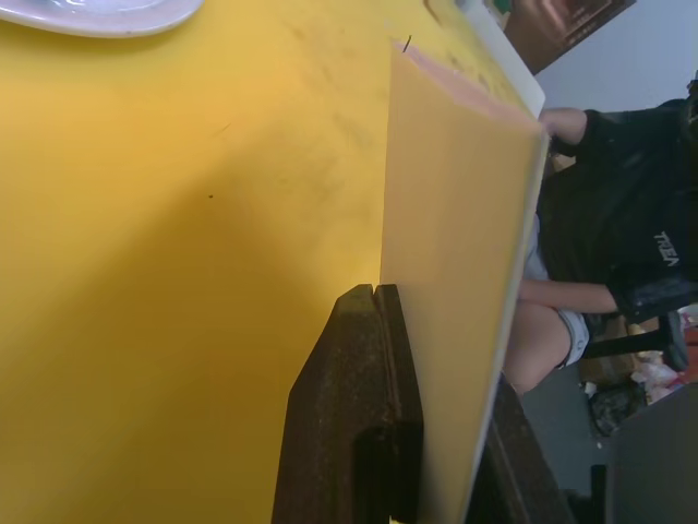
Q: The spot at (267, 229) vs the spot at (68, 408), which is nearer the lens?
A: The spot at (68, 408).
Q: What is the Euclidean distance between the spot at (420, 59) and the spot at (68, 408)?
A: ~9.1 cm.
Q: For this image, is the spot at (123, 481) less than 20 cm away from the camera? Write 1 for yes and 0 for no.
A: 1
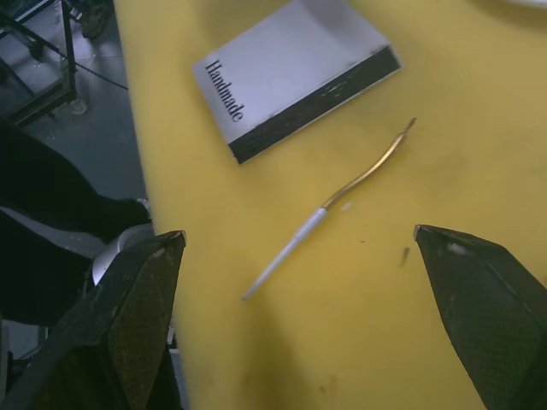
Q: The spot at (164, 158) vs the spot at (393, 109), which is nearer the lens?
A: The spot at (393, 109).
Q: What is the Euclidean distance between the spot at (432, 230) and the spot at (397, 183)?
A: ~3.8 cm.
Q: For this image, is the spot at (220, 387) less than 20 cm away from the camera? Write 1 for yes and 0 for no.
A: 1
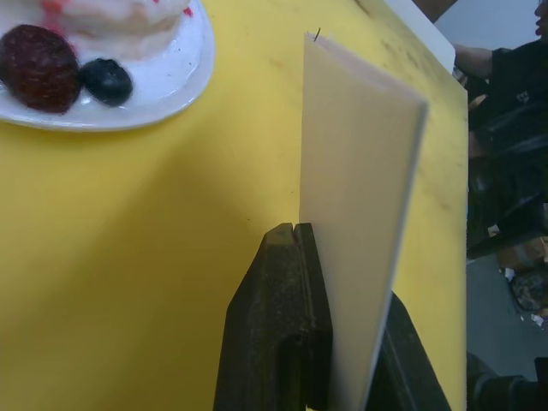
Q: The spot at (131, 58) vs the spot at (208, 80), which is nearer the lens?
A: The spot at (131, 58).
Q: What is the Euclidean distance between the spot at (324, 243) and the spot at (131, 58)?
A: ~9.4 cm.
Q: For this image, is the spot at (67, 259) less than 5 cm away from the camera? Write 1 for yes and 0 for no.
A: 0
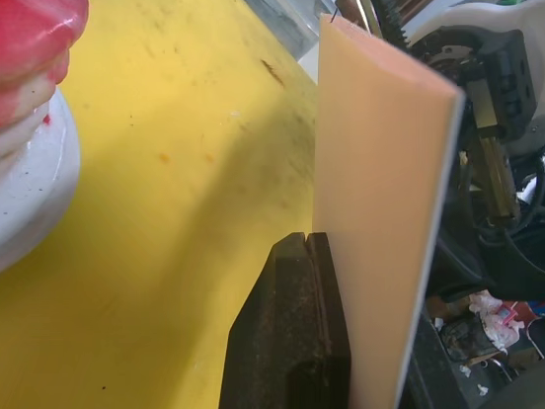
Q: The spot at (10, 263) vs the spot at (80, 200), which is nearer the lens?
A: The spot at (10, 263).
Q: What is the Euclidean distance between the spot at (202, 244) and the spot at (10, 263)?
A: ~8.4 cm.
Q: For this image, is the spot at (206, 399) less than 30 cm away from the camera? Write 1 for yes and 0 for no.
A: 1
